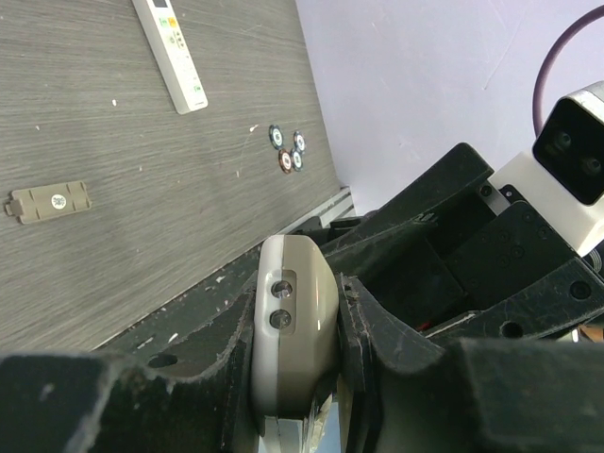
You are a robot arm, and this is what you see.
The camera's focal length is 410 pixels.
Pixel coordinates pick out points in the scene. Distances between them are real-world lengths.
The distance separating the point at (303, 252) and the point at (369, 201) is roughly 79 centimetres.
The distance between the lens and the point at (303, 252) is 11 centimetres.
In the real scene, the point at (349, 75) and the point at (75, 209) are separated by 64 centimetres, point to point.
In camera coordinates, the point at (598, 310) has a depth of 16 centimetres.
